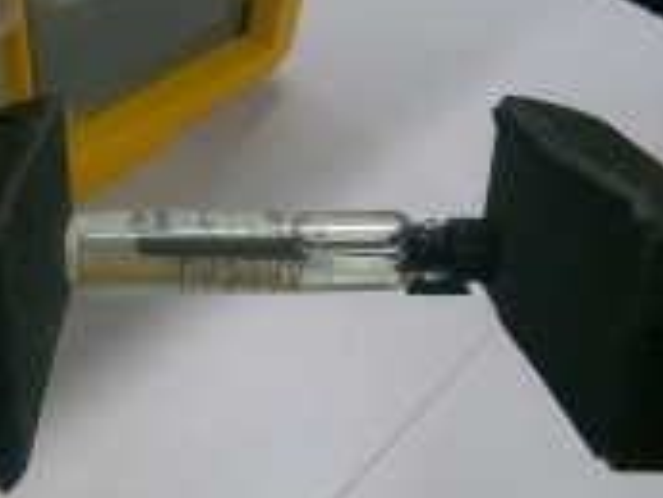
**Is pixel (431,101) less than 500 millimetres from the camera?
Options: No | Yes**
Yes

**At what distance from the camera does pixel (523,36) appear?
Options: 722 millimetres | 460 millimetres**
460 millimetres

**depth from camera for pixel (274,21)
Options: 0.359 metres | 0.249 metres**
0.359 metres

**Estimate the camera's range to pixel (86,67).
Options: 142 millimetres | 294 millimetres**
294 millimetres

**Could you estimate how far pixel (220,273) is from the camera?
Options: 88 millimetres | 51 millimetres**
88 millimetres

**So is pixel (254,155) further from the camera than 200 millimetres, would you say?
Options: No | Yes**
Yes

